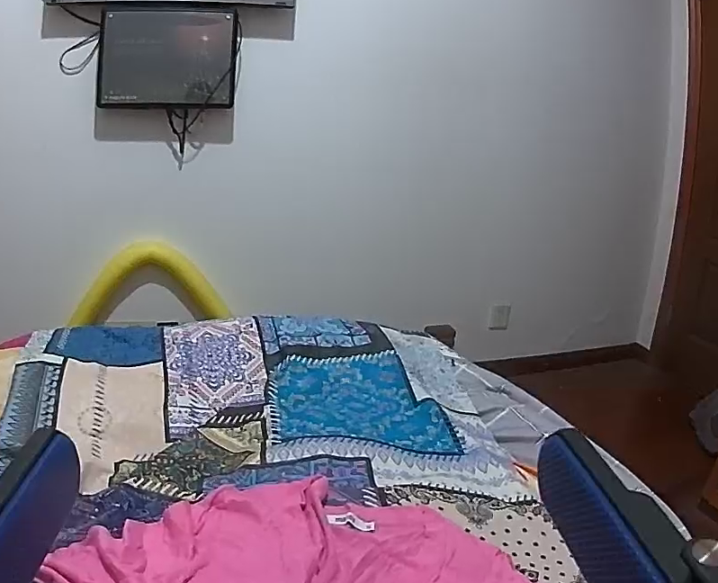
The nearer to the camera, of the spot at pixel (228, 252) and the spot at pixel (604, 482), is the spot at pixel (604, 482).
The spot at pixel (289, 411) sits 76 cm from the camera.
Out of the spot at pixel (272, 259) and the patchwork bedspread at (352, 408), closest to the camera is the patchwork bedspread at (352, 408).
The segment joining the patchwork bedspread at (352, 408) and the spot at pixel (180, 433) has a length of 25 cm.
